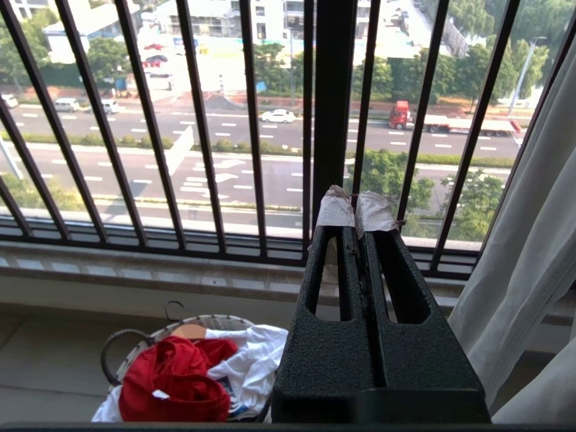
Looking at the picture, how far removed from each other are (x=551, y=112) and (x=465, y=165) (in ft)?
1.623

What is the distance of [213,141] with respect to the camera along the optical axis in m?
1.044

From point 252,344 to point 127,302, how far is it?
60.8 centimetres

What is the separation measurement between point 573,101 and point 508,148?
1.761ft

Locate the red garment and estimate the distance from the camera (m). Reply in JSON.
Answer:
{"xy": [174, 378], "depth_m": 0.826}

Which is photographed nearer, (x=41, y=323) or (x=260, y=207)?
(x=260, y=207)

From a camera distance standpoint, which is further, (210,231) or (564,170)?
(210,231)

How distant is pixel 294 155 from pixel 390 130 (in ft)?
0.862

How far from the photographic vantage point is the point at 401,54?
0.824 meters

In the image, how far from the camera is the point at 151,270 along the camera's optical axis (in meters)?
1.289

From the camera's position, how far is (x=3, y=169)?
4.036ft

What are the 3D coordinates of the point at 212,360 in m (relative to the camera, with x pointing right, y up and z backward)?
(-0.177, -0.342, -0.946)

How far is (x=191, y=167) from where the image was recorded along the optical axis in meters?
1.112

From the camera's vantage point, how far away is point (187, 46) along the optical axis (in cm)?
87.8

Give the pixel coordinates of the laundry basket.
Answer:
(115, 354)

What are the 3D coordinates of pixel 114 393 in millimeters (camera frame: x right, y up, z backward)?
(-383, -394, -901)

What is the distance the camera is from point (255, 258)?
1.243 m

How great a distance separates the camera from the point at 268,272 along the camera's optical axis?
1266 millimetres

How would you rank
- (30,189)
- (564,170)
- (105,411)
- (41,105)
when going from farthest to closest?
(30,189) > (41,105) > (105,411) > (564,170)
